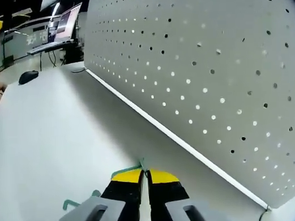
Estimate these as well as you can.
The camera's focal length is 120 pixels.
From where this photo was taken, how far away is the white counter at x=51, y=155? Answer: 121 mm
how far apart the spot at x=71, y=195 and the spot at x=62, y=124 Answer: 131 mm
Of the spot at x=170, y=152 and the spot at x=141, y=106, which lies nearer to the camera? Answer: the spot at x=170, y=152
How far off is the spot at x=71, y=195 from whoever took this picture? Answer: 90 mm
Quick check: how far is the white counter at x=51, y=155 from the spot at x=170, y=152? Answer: 182 mm
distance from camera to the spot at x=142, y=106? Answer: 231 mm
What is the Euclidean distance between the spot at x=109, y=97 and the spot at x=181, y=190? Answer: 250 mm
